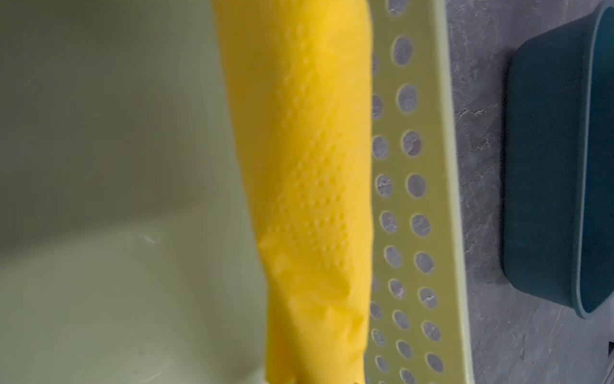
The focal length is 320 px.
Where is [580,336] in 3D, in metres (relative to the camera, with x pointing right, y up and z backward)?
(0.416, -0.206, -0.455)

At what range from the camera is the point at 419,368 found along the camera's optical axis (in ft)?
0.450

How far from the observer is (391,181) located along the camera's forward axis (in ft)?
0.420

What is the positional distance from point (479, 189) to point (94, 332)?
27.9cm

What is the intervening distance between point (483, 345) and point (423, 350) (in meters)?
0.208

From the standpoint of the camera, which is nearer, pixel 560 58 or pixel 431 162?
pixel 431 162

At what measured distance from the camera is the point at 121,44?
0.125 metres

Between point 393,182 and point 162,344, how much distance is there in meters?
0.114

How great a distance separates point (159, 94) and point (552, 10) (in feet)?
1.292

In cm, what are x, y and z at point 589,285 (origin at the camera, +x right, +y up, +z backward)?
(28.7, -9.0, -30.9)

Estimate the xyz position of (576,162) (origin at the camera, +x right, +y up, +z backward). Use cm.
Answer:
(19.9, 2.0, -23.3)

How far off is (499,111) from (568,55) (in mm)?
59

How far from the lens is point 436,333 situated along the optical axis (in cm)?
12.6

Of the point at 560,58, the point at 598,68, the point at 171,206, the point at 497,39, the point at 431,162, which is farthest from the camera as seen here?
the point at 598,68

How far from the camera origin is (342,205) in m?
0.061

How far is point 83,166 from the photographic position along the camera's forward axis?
0.119 meters

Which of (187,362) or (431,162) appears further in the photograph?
(187,362)

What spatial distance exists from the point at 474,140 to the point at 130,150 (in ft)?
0.818

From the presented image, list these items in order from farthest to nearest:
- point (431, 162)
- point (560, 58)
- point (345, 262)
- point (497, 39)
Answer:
point (497, 39) > point (560, 58) > point (431, 162) > point (345, 262)

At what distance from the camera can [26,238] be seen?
11.0 cm

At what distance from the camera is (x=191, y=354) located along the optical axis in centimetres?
14.0

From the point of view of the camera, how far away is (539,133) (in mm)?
257

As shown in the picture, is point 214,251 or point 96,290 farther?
point 214,251
